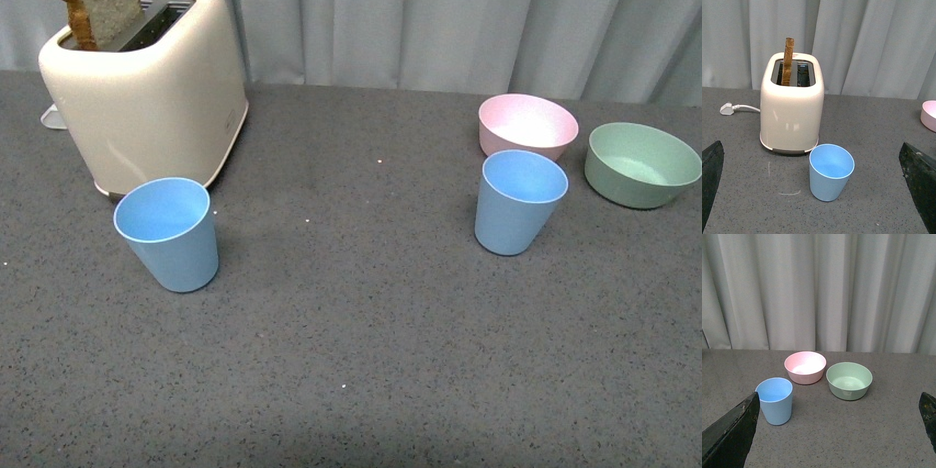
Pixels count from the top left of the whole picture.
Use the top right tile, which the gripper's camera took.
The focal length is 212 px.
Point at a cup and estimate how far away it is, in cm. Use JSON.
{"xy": [831, 171], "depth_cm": 41.3}
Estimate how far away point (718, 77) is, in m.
0.718
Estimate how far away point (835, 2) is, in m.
0.562
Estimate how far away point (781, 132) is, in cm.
43.5
